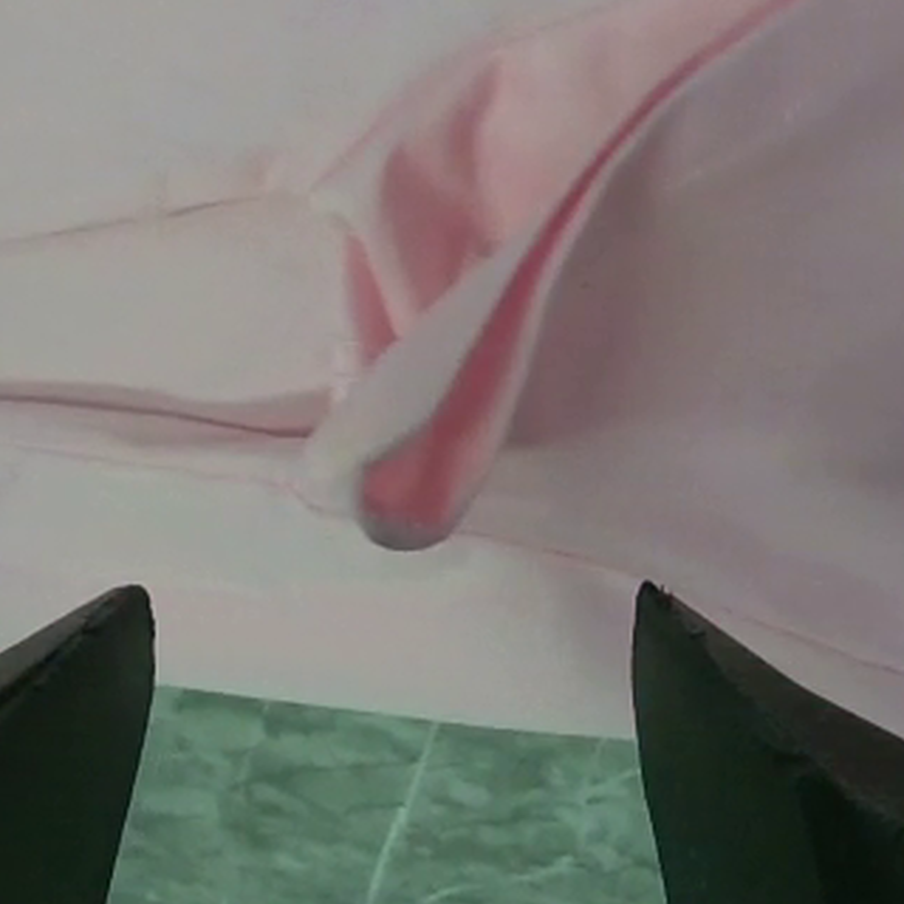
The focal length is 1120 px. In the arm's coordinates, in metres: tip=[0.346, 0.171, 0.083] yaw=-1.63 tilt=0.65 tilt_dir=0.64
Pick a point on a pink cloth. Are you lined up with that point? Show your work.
Pink cloth: at (772, 213)
Where the gripper would land if lowered straight down: (567, 446)
Offset right in the picture ≈ 0.032 m
Offset up in the picture ≈ 0.045 m
Picture right, in the arm's axes = (cos(yaw), sin(yaw)) = (cos(-1.63), sin(-1.63)) = (-0.059, -0.998)
Picture up, in the arm's axes = (-sin(yaw), cos(yaw)) = (0.998, -0.059)
Move = offset right × picture right + offset up × picture up = 0.032 × (-0.059, -0.998) + 0.045 × (0.998, -0.059) = (0.043, -0.035) m
Goal = tip + move = (0.346, 0.171) + (0.043, -0.035) = (0.389, 0.136) m
Distance to move = √(0.043² + (-0.035)²) = 0.055 m
Lined up (within 0.02 m)? 0.055 ≥ 0.02, so no
